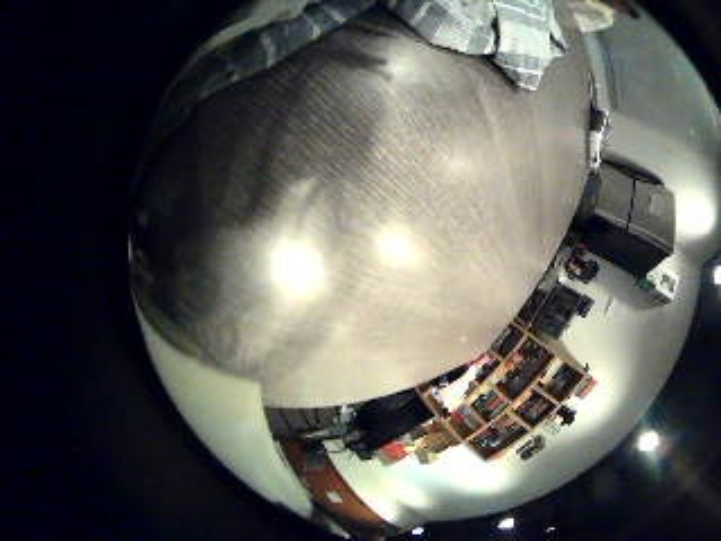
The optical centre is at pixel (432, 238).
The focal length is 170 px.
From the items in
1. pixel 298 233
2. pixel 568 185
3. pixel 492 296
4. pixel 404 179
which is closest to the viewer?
pixel 298 233

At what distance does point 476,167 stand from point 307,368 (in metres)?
0.190

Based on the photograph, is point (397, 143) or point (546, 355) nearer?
point (397, 143)

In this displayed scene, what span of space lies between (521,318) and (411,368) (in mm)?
1967

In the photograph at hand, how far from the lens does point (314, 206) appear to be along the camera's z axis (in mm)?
61

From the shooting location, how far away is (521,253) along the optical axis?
9.11 inches

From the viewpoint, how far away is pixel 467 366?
111.1 centimetres

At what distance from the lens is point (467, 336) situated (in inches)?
9.53

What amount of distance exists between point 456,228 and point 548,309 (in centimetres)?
198.7

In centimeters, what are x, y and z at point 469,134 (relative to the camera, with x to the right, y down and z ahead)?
(2.3, -6.4, 9.2)

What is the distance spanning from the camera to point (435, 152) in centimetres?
8.5

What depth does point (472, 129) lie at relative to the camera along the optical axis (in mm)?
92

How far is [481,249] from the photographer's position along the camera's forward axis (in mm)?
152

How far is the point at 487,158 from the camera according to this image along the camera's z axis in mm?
111

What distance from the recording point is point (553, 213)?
0.896 feet

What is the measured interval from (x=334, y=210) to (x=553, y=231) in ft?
1.329

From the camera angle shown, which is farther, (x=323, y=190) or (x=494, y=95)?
(x=494, y=95)

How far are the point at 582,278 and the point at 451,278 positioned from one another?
2073 mm

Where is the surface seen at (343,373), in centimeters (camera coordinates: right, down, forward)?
(-7.7, 11.6, 10.9)

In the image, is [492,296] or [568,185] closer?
[492,296]

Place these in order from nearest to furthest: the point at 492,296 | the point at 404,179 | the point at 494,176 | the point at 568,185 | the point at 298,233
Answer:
the point at 298,233, the point at 404,179, the point at 494,176, the point at 492,296, the point at 568,185

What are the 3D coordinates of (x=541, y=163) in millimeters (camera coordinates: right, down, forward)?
(130, -89, 170)

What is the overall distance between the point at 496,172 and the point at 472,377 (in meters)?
1.471
